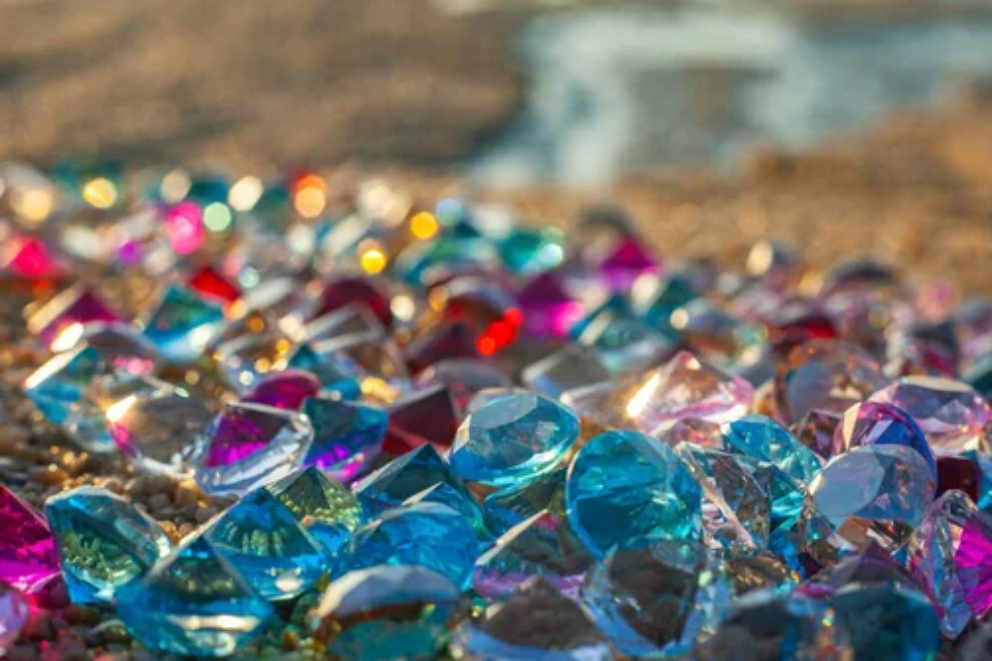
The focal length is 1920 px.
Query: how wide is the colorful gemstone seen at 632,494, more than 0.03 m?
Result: No
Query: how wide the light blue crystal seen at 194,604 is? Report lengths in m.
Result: Around 0.019 m
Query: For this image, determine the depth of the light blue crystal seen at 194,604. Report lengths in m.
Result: Around 0.237 m
